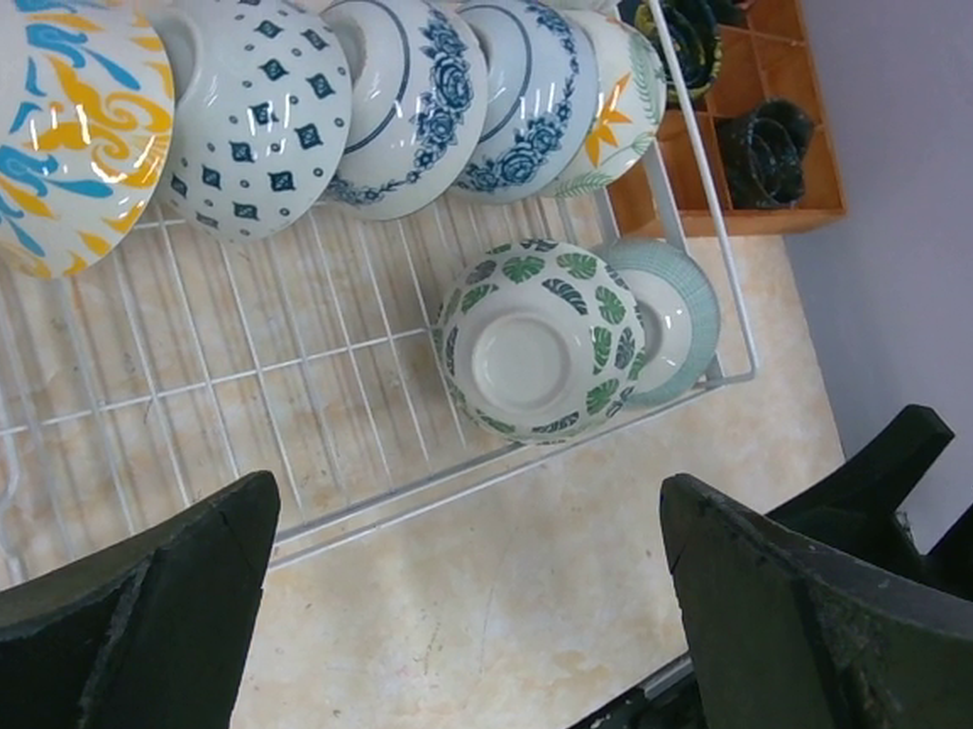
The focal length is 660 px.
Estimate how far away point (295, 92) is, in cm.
27.7
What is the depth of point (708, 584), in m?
0.120
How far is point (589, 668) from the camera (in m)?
0.476
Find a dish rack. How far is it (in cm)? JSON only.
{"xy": [87, 405], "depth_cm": 34.5}
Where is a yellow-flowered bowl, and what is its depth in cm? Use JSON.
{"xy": [44, 114], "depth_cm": 23.2}
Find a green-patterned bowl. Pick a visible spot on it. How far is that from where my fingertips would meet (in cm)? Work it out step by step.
Where the fingertips would meet: at (469, 492), depth ≈ 14.9 cm
Green-patterned bowl: at (537, 330), depth ≈ 33.4 cm
Ahead = object depth − fingertip depth = 33.4 − 14.9 = 18.5 cm
Right of the fingertips ≈ 3.5 cm
Down from the fingertips ≈ -5.8 cm
Total distance = √(ahead² + right² + down²) = √(18.5² + 3.5² + (-5.8)²) = 19.7 cm
